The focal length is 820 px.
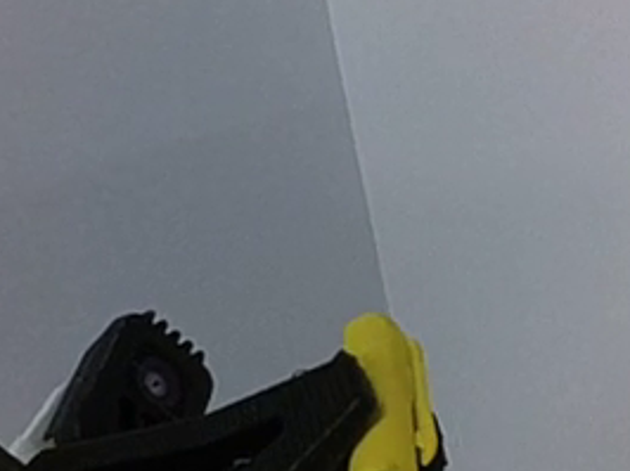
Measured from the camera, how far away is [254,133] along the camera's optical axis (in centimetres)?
69.0

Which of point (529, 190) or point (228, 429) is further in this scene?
point (529, 190)

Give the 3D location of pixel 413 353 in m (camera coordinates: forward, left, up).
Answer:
(0.150, -0.018, -0.022)

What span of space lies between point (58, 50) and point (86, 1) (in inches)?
1.79

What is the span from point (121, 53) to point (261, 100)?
5.61 inches

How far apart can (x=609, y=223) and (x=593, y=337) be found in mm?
99

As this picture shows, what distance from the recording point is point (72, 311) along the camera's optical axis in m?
0.569

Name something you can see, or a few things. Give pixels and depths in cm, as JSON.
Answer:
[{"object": "cap", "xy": [387, 394], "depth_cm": 13.9}]

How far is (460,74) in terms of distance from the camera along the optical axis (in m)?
0.658

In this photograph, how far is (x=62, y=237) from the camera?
564 millimetres

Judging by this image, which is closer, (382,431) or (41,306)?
(382,431)

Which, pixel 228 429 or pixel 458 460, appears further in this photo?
pixel 458 460

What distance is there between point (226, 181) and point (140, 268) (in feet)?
0.354

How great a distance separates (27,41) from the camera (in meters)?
0.539

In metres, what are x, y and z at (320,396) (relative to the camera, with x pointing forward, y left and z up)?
(0.137, -0.001, -0.027)

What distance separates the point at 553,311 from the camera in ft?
2.138

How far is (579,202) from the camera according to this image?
0.609 m

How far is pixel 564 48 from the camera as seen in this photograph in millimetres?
584
